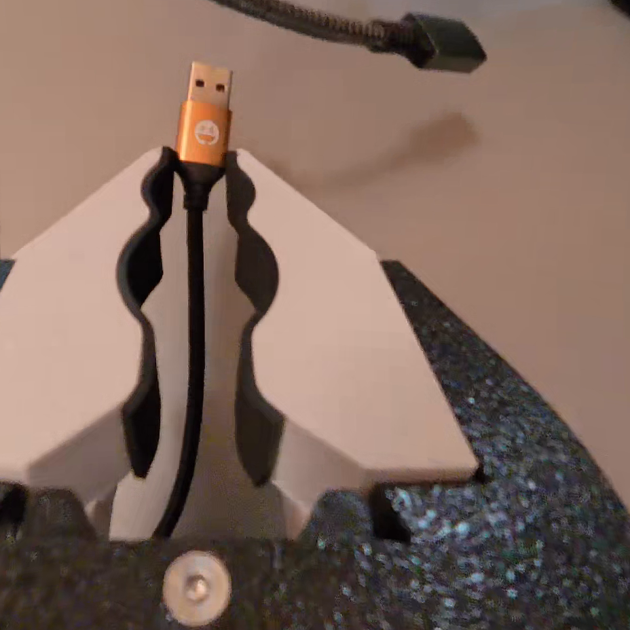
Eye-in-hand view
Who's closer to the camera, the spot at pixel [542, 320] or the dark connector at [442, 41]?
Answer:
That would be the dark connector at [442, 41].
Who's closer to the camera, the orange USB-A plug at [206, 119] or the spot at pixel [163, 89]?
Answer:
That would be the orange USB-A plug at [206, 119].
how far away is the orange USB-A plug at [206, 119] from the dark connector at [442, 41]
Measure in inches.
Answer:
Just about 2.8 inches.
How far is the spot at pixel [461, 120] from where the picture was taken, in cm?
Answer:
The spot at pixel [461, 120] sits about 22.6 centimetres away.
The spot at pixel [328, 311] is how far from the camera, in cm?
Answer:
Looks like 8.9 centimetres.
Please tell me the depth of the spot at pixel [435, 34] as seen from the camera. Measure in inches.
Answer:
5.9 inches, roughly.
